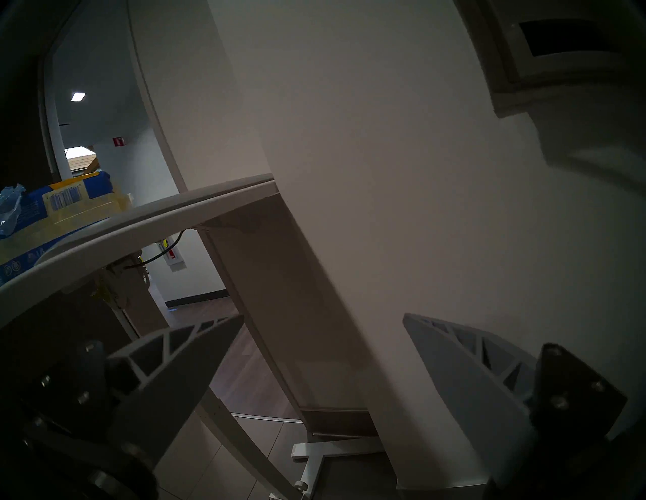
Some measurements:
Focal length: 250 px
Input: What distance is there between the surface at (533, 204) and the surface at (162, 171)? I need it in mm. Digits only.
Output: 3390
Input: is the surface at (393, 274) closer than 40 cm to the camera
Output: Yes
